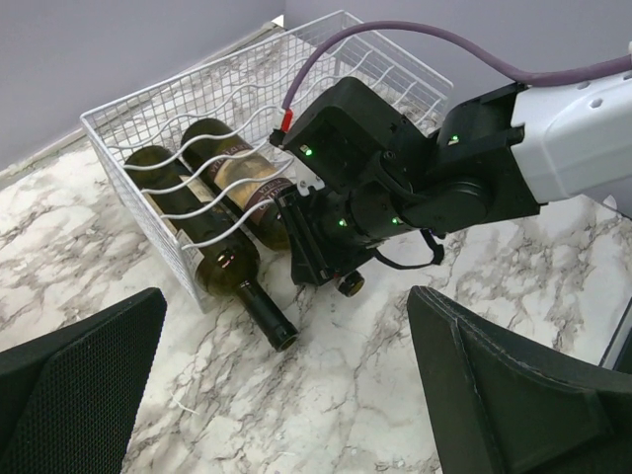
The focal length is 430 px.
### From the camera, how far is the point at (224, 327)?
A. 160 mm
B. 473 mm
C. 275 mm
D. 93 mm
B

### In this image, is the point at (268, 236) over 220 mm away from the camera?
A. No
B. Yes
B

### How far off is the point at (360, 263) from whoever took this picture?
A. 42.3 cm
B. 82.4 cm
A

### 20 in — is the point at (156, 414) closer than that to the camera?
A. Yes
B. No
A

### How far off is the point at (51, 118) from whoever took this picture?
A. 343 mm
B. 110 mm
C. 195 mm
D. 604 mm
D

